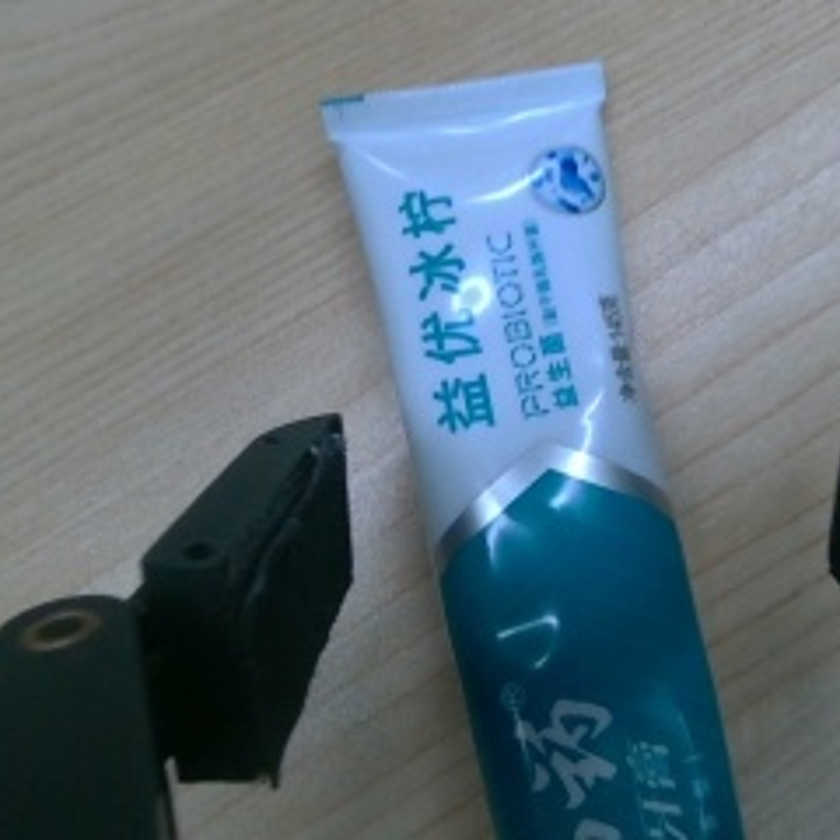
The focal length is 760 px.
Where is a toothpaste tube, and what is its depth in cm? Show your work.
Location: (474, 166)
Endpoints: (420, 488), (651, 445)
Size in pixels = √((651 - 420)² + (488 - 445)²) = 235 px
True size ≈ 3.4 cm
Depth = focal length × true size / size in pixels = 760 × 3.4 / 235 = 11.0 cm
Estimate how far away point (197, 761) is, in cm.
6.9
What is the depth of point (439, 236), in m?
0.11
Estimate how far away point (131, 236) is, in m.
0.13
